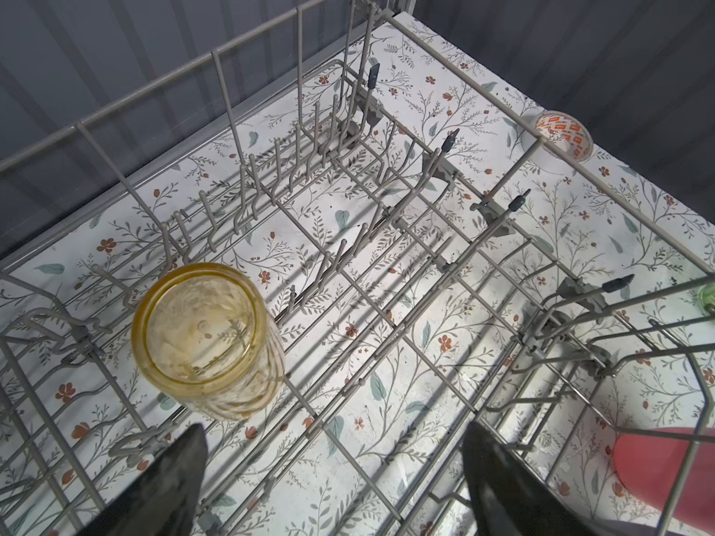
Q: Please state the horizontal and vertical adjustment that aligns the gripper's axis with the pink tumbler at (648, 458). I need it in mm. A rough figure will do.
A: 286 millimetres to the right / 178 millimetres down.
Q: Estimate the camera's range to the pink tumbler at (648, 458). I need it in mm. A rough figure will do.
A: 271 millimetres.
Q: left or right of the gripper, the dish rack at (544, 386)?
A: Right.
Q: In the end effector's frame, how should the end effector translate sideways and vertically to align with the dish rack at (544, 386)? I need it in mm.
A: 233 millimetres to the right / 168 millimetres down.
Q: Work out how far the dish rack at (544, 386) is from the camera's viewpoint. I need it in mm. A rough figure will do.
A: 329 millimetres.
